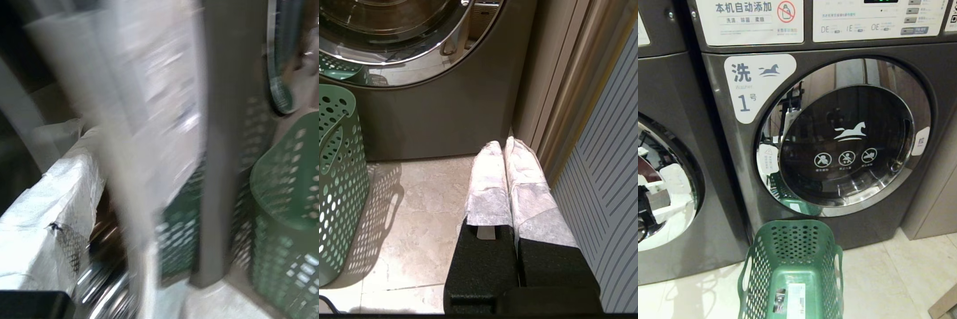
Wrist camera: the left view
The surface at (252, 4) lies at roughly 25.0 centimeters from the camera.
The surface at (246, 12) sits 24.9 centimeters from the camera.
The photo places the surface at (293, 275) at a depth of 39.3 centimeters.
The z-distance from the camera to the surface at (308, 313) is 42.8 centimeters.
